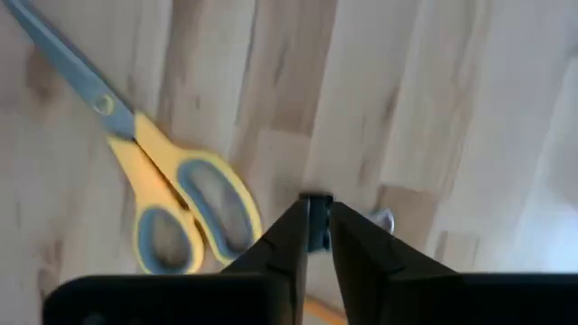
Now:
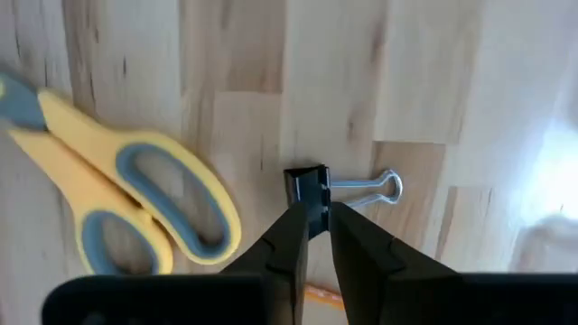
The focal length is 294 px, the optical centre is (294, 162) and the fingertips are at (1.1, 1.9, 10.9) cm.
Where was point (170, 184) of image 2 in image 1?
[213, 195]
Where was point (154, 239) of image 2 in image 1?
[193, 238]
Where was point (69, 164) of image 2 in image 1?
[144, 168]
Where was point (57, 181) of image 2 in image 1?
[131, 180]
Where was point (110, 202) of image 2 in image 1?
[166, 202]
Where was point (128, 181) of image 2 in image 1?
[184, 187]
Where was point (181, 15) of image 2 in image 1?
[245, 71]
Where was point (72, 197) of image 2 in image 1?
[139, 193]
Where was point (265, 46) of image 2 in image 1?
[304, 99]
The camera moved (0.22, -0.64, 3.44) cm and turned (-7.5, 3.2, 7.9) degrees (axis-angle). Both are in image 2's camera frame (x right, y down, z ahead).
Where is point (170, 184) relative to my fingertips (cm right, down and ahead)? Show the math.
Same point in image 1: (213, 195)
Lens distortion: small
Without the rotation = (213, 195) rotated by (7.5, -3.2, -7.9) degrees = (199, 169)
Disparity in x = 199 - 170 = 29 px
Pixels from centre = 199 - 294 = -95 px
Depth = (focal length * move right - pixels from centre * move ahead) / disparity = (294 * 0.22 - (-95) * 3.44) / 29 = (64.68 - (-326.8)) / 29 = 391.48 / 29 = 13.5 cm
Right of the camera = (x - centre x) * depth / focal length = (170 - 294) * 13.5 / 294 = -5.7 cm
Down from the camera = (y - centre y) * depth / focal length = (184 - 162) * 13.5 / 294 = 1.0 cm
Offset = (right, down, depth) - fingertips = (-5.7, 1.0, 13.5) - (1.1, 1.9, 10.9) = (-6.8, -0.9, 2.6) cm
Between the fingers? no
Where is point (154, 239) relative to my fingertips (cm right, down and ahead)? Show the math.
Same point in image 1: (193, 238)
Lens distortion: small
Without the rotation = (193, 238) rotated by (7.5, -3.2, -7.9) degrees = (186, 213)
Disparity in x = 186 - 154 = 32 px
Pixels from centre = 186 - 294 = -108 px
Depth = (focal length * move right - pixels from centre * move ahead) / disparity = (294 * 0.22 - (-108) * 3.44) / 32 = (64.68 - (-371.52)) / 32 = 436.2 / 32 = 13.6 cm
Right of the camera = (x - centre x) * depth / focal length = (154 - 294) * 13.6 / 294 = -6.5 cm
Down from the camera = (y - centre y) * depth / focal length = (239 - 162) * 13.6 / 294 = 3.6 cm
Offset = (right, down, depth) - fingertips = (-6.5, 3.6, 13.6) - (1.1, 1.9, 10.9) = (-7.6, 1.7, 2.7) cm
Between the fingers? no
